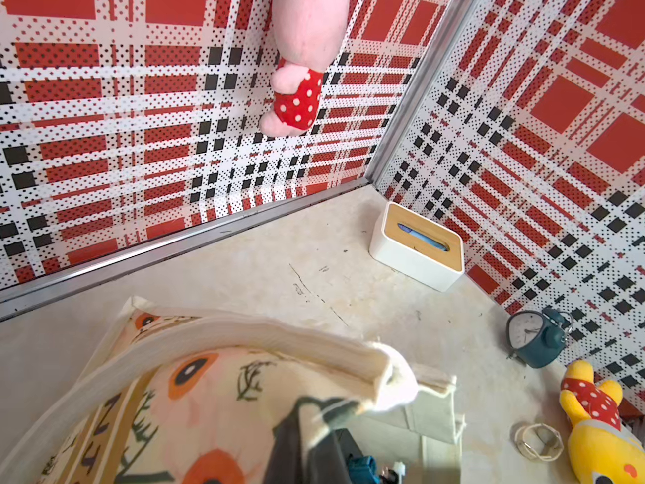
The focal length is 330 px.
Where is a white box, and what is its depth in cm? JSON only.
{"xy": [428, 258], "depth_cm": 64.8}
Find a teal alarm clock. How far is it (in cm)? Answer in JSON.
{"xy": [534, 328], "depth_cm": 61.4}
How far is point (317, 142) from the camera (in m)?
0.712
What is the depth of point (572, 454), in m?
0.513
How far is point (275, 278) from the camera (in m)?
0.578
